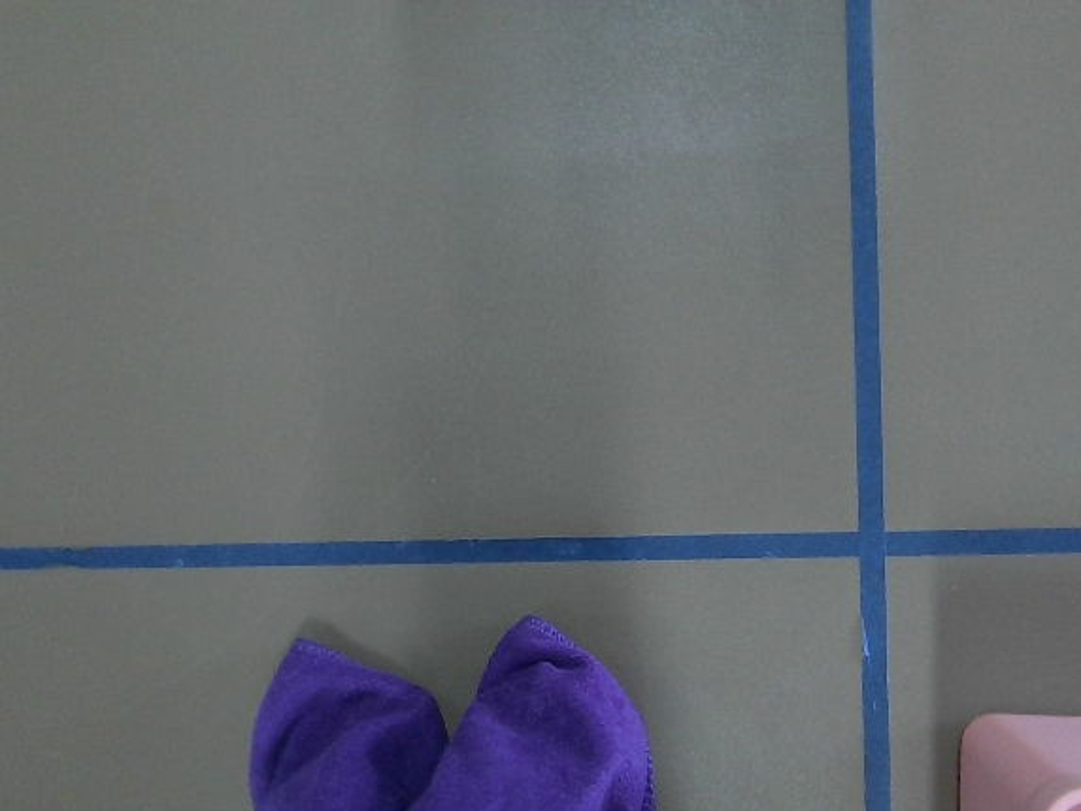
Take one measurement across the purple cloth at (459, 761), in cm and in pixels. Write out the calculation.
Actual size ≈ 16.5 cm
Opposite edges: (251, 761), (649, 761)
Size in pixels = 649 - 251 = 398 px
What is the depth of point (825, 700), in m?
0.35
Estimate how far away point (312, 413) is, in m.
0.37
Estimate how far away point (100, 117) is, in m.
0.38
